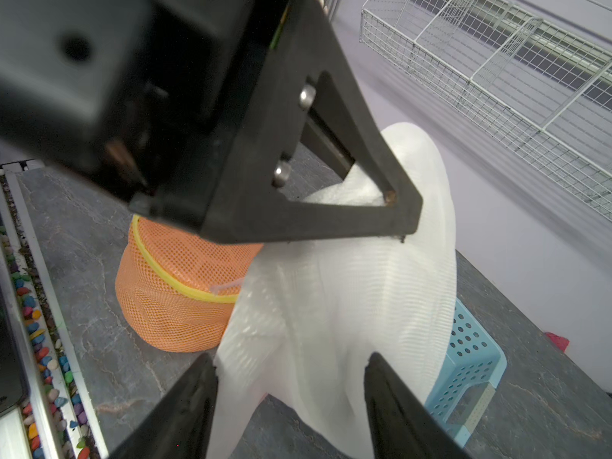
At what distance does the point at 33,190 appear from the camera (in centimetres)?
37.2

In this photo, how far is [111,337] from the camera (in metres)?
0.31

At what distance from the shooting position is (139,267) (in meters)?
0.26

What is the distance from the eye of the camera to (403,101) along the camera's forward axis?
0.63 meters

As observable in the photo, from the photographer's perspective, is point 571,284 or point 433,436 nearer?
point 433,436

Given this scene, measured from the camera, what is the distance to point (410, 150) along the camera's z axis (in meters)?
0.13

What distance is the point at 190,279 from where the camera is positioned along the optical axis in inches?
9.67

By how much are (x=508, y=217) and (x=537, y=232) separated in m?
0.05

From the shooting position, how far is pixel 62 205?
376mm

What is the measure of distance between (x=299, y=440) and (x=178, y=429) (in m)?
0.32

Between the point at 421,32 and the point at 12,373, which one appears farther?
the point at 421,32

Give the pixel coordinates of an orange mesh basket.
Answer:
(172,301)

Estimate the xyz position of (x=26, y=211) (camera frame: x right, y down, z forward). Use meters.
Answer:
(-0.417, -0.025, 0.352)

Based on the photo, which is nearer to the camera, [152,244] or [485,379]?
[152,244]

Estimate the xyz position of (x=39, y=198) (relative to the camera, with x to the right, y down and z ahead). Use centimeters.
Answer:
(-41.4, -4.5, 36.9)

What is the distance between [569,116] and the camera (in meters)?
0.45

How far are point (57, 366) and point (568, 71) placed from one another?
0.80 m

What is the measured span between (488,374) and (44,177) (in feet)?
2.45
